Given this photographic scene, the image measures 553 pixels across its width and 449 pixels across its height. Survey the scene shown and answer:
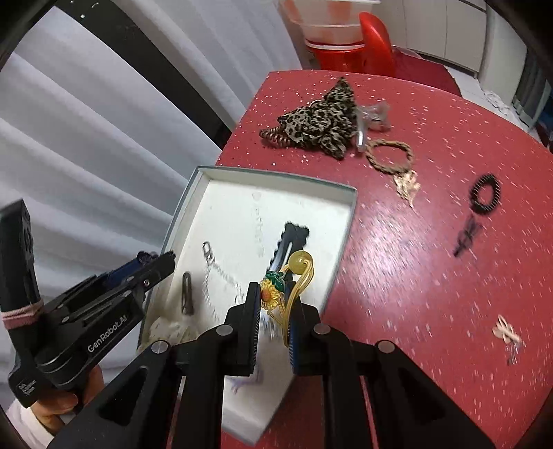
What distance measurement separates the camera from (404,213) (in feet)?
0.624

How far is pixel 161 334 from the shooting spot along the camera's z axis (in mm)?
216

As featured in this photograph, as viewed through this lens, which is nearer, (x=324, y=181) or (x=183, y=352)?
(x=183, y=352)

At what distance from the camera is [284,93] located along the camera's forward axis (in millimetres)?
304

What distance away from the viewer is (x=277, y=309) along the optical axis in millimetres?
123

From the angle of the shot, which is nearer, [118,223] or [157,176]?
[118,223]

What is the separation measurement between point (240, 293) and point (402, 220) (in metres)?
0.192

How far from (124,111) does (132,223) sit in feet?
0.745

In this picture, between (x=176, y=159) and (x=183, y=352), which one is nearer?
(x=183, y=352)

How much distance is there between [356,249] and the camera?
202 millimetres

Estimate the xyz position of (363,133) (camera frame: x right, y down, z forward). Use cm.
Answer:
(10.7, -11.8, 20.6)

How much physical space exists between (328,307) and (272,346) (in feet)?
0.235

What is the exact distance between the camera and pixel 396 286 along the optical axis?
0.177 metres

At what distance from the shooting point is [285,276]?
5.05 inches

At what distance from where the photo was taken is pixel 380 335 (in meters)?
0.170

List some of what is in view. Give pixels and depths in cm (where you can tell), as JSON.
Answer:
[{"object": "brown clip", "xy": [186, 293], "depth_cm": 25.8}, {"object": "red table", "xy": [414, 275], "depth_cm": 17.2}, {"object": "silver chain", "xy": [214, 265]}, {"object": "braided rope tie", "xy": [391, 158]}, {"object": "black coil tie", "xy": [485, 194]}, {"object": "black snap clip", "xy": [291, 238], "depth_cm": 21.9}]

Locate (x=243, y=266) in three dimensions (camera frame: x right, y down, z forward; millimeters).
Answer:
(-29, 34, 239)

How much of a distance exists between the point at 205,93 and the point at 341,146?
0.435 meters
